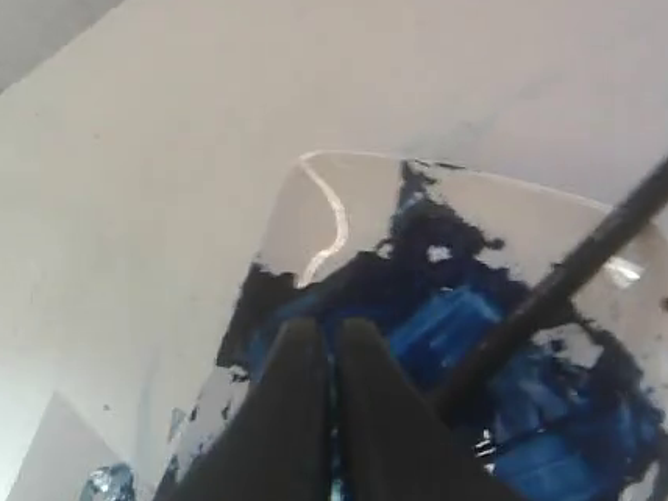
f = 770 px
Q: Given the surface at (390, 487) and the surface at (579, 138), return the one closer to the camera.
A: The surface at (390, 487).
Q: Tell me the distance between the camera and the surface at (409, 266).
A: Approximately 356mm.
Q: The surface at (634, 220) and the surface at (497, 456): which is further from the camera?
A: The surface at (497, 456).
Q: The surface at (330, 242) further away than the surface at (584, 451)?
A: Yes.
